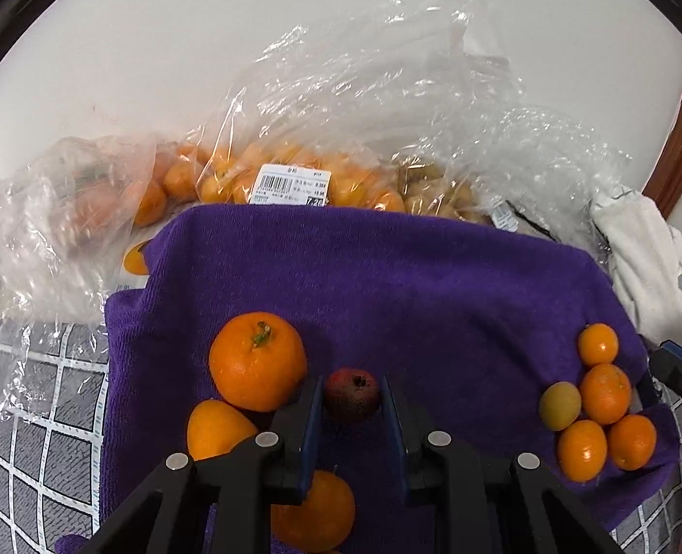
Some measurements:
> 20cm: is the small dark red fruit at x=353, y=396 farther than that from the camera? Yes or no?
no
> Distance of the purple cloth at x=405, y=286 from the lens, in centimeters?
about 18.4cm
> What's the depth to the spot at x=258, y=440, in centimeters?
about 7.4cm
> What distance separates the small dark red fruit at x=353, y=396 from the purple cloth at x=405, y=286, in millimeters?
about 96mm
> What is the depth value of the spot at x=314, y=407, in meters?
about 0.094m
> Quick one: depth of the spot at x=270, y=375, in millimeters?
about 107mm
